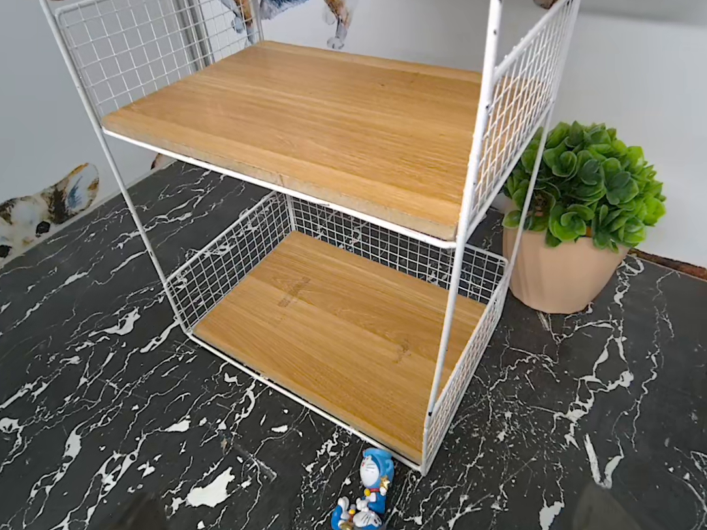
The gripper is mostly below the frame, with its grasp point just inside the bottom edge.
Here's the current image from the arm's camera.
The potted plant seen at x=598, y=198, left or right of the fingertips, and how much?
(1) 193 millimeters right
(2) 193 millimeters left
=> (1) 193 millimeters right
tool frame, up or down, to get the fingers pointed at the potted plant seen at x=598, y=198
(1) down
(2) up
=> (1) down
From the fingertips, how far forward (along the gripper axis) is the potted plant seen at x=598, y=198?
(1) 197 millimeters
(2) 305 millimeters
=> (2) 305 millimeters
